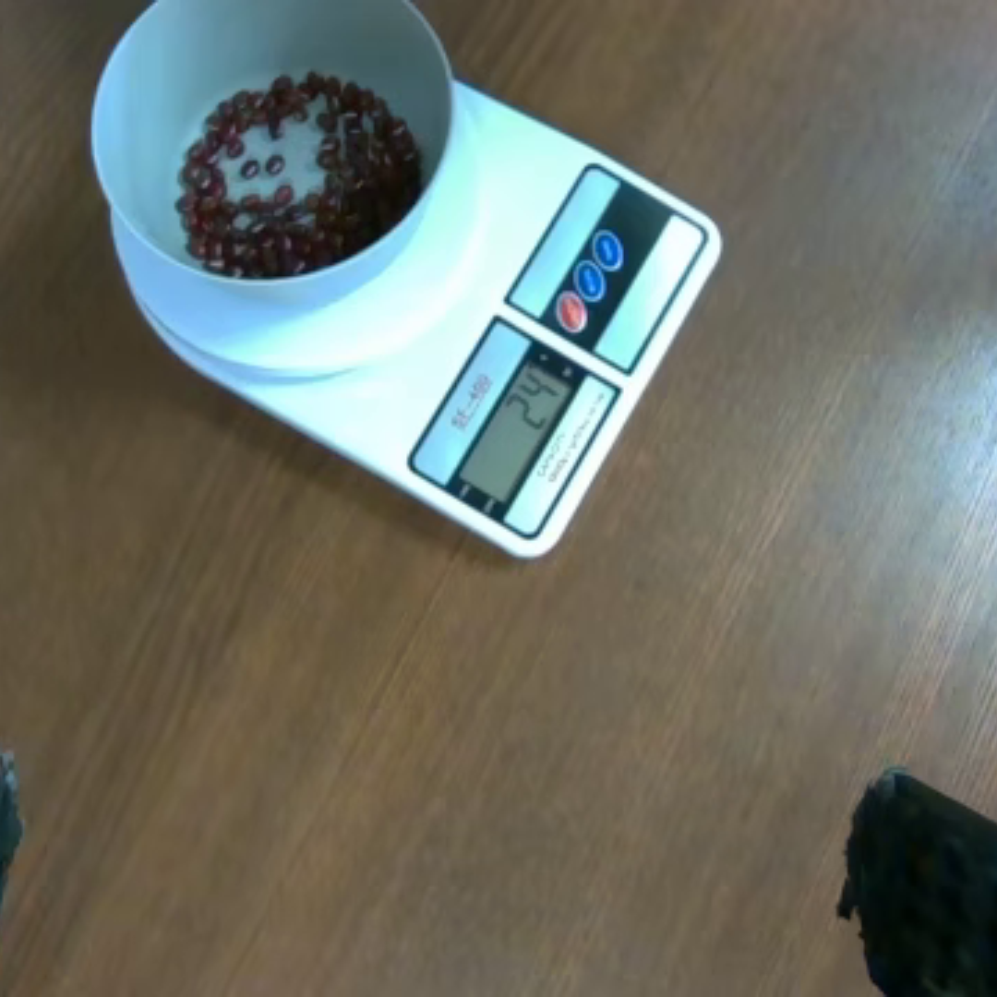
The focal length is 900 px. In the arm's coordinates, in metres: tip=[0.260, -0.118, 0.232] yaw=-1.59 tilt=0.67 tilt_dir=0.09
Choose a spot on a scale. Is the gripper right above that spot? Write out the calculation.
Scale: at (530, 303)
Spot straight below the gripper: (498, 727)
Offset right in the image ≈ 0.013 m
Offset up in the image ≈ 0.158 m
Image right, in the arm's axes = (cos(yaw), sin(yaw)) = (cos(-1.59), sin(-1.59)) = (-0.019, -1.000)
Image up, in the arm's axes = (-sin(yaw), cos(yaw)) = (1.000, -0.019)
Move = offset right × image right + offset up × image up = 0.013 × (-0.019, -1.000) + 0.158 × (1.000, -0.019) = (0.158, -0.016) m
Goal = tip + move = (0.260, -0.118) + (0.158, -0.016) = (0.418, -0.134) m
Length of the move = √(0.158² + (-0.016)²) = 0.159 m
Lined up (within 0.02 m)? 0.159 ≥ 0.02, so no
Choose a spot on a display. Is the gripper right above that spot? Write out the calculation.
Display: at (497, 461)
Spot straight below the gripper: (498, 727)
Offset right in the image ≈ 0.000 m
Offset up in the image ≈ 0.097 m
Image right, in the arm's axes = (cos(yaw), sin(yaw)) = (cos(-1.59), sin(-1.59)) = (-0.019, -1.000)
Image up, in the arm's axes = (-sin(yaw), cos(yaw)) = (1.000, -0.019)
Move = offset right × image right + offset up × image up = 0.000 × (-0.019, -1.000) + 0.097 × (1.000, -0.019) = (0.097, -0.002) m
Goal = tip + move = (0.260, -0.118) + (0.097, -0.002) = (0.357, -0.120) m
Length of the move = √(0.097² + (-0.002)²) = 0.097 m
Lined up (within 0.02 m)? 0.097 ≥ 0.02, so no
